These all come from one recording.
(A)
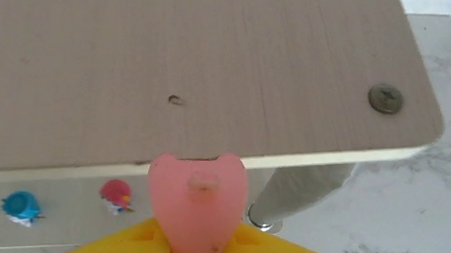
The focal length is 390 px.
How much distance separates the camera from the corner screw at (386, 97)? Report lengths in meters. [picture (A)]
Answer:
Roughly 0.143 meters.
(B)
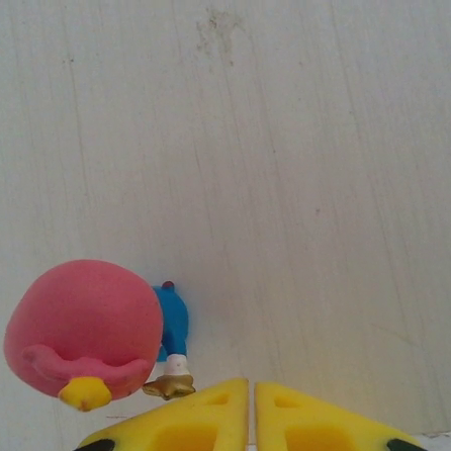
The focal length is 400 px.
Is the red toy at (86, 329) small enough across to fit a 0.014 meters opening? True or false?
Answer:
false
